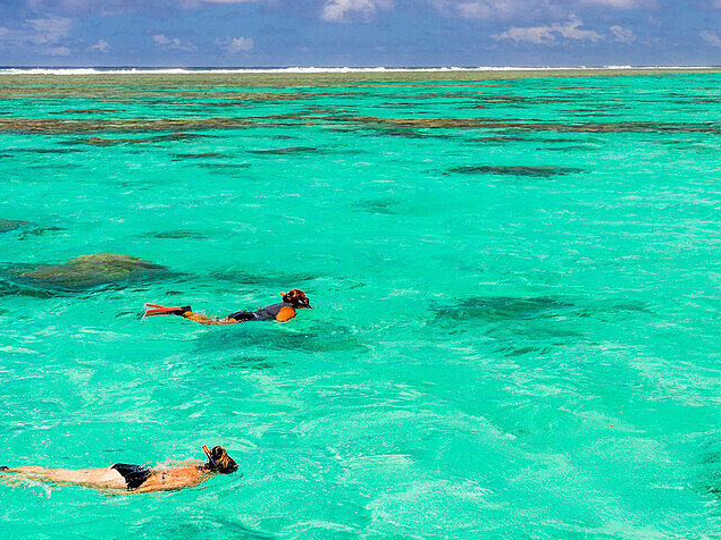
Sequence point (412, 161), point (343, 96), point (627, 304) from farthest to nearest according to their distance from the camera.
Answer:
point (343, 96) > point (412, 161) > point (627, 304)

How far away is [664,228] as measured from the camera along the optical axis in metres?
16.7

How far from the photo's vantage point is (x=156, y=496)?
6.57 m

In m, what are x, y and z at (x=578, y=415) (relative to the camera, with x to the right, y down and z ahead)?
(1.90, 1.27, 8.06)

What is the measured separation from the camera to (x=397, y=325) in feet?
35.2

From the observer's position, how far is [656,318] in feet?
35.7

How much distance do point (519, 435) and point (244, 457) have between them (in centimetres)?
226

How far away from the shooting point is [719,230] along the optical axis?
53.4 ft

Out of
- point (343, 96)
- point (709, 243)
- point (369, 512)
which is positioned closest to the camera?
point (369, 512)

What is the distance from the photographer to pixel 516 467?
7.12 meters

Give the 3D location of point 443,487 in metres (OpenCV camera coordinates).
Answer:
(0.60, 1.57, 6.79)

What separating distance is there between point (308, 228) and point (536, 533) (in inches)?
450

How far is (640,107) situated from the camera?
54953mm

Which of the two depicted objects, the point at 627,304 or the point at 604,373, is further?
the point at 627,304

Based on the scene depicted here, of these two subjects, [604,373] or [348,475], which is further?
[604,373]

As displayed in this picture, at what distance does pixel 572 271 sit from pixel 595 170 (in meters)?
12.2

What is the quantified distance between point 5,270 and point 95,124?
2928 centimetres

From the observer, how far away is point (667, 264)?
13.7 metres

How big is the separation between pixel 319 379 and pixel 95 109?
155 feet

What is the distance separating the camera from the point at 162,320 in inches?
425

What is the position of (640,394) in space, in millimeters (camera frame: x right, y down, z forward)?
(2597, 1147, 8548)

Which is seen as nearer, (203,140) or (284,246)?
(284,246)

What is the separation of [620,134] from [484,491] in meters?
30.7
